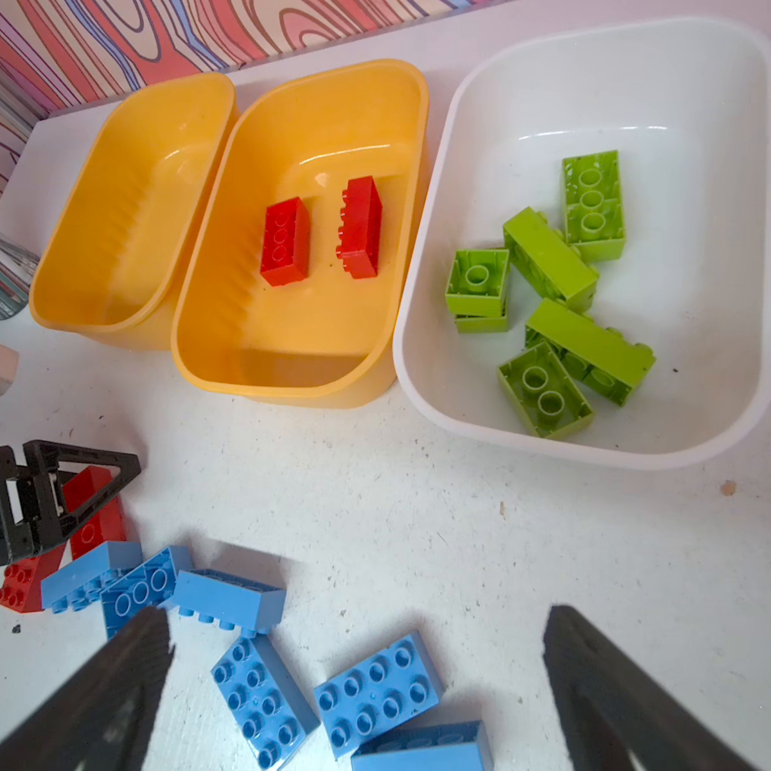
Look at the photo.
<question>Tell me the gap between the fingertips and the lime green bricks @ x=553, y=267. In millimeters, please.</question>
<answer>226 mm</answer>
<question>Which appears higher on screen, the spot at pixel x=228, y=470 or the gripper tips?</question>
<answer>the spot at pixel x=228, y=470</answer>
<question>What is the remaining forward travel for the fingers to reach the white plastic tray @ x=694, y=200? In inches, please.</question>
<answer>8.7 in</answer>
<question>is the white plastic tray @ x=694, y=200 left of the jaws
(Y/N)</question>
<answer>N</answer>
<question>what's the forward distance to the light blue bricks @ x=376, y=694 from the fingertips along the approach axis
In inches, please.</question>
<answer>2.9 in</answer>
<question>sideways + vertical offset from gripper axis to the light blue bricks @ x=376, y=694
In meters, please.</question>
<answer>right by 0.015 m, then down by 0.153 m</answer>
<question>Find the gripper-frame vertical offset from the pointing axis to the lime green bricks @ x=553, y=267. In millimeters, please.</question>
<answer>up by 31 mm</answer>
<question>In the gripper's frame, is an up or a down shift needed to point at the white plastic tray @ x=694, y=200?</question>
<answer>up</answer>
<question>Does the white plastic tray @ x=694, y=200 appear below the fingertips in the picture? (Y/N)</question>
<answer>N</answer>
